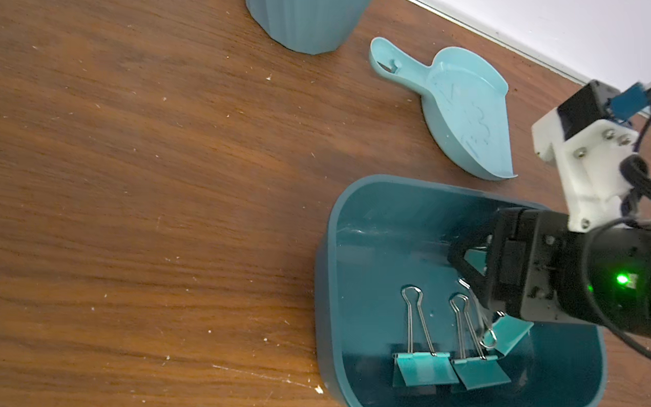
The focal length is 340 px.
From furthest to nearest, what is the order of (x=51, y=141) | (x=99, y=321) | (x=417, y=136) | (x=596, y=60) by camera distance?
(x=596, y=60) > (x=417, y=136) > (x=51, y=141) > (x=99, y=321)

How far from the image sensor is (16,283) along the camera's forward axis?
208mm

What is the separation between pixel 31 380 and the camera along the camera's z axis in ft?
0.629

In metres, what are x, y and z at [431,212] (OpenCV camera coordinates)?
(0.090, 0.009, 0.294)

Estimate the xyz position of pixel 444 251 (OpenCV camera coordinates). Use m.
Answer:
(0.116, 0.045, 0.331)

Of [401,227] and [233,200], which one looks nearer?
[233,200]

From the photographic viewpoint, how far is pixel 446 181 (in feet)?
1.216

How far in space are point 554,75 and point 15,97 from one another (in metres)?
0.633

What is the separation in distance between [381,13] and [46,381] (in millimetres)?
442

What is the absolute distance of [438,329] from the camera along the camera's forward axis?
0.975 ft

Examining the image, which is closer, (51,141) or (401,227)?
(51,141)

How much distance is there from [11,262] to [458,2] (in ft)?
1.787

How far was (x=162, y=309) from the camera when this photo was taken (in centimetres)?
23.0

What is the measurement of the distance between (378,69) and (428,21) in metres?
0.167

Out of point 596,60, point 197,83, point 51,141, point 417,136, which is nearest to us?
point 51,141

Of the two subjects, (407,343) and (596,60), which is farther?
(596,60)

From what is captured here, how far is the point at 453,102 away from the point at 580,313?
275 millimetres

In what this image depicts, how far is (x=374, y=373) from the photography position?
0.262 m

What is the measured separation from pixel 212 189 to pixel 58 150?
0.103 meters

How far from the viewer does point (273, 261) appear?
27.0 cm

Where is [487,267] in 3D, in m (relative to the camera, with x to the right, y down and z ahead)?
(0.113, 0.043, 0.235)

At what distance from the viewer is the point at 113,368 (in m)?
0.207

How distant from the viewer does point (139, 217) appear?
247mm
